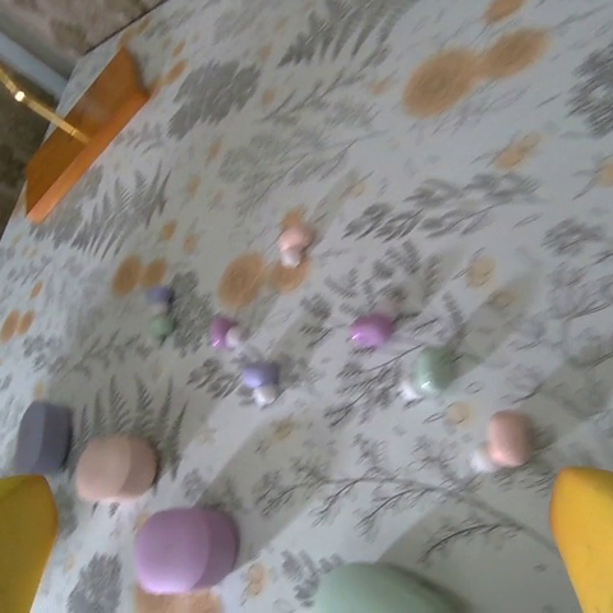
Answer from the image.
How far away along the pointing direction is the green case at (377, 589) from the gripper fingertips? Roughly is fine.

6 centimetres

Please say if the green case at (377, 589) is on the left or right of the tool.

right

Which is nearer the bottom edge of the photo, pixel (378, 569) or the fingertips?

pixel (378, 569)

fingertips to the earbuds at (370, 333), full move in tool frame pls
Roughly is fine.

right by 4 centimetres, down by 4 centimetres and forward by 15 centimetres

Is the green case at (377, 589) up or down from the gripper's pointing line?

down

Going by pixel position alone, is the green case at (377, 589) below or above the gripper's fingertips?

below

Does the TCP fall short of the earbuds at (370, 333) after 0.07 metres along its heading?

yes

